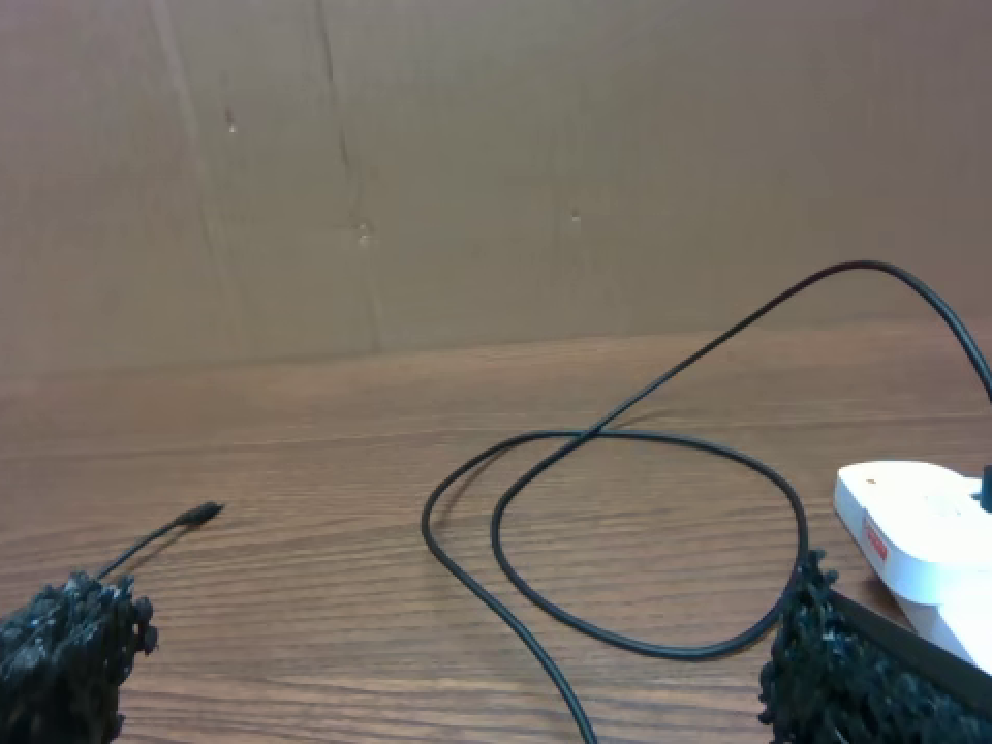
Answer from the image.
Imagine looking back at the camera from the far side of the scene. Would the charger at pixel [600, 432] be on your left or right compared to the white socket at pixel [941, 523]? right
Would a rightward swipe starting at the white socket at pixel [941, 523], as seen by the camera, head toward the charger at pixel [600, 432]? no
